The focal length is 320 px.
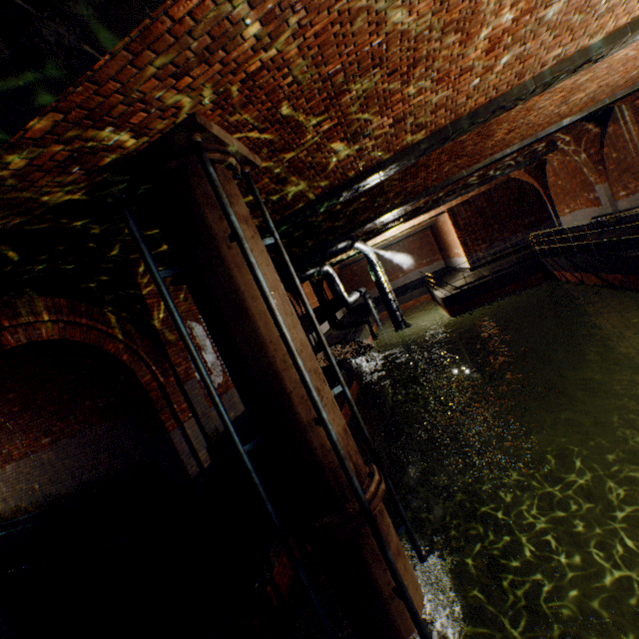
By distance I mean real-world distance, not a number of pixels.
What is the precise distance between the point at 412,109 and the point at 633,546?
10.4 m

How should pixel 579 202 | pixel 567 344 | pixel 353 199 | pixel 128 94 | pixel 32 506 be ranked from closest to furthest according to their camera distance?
1. pixel 128 94
2. pixel 353 199
3. pixel 32 506
4. pixel 579 202
5. pixel 567 344

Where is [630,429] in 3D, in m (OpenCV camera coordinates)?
(9.80, 3.47, 10.06)

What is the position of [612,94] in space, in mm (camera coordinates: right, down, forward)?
(7760, -5962, 8461)

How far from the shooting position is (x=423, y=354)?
26.4m

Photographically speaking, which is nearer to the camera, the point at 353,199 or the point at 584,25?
the point at 584,25

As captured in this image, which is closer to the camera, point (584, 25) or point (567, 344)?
point (584, 25)

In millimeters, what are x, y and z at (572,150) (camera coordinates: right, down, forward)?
(10206, -6824, 12883)

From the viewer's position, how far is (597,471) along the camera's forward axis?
31.1 ft

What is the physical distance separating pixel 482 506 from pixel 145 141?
12141 millimetres

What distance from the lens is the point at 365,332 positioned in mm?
19141

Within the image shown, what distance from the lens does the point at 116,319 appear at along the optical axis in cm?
643

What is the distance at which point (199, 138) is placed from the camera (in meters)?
3.07

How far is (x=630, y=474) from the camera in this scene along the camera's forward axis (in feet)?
29.0

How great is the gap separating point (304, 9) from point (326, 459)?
396cm

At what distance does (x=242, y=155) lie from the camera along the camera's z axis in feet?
12.4

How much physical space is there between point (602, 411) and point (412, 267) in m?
19.7

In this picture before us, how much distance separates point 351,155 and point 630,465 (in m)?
11.4

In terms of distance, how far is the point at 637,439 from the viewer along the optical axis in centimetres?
961

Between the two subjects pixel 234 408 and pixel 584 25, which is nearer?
pixel 584 25

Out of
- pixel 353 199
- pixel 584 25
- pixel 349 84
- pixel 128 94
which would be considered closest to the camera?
pixel 128 94

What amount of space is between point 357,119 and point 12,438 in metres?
11.7

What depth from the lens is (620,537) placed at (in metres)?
7.59
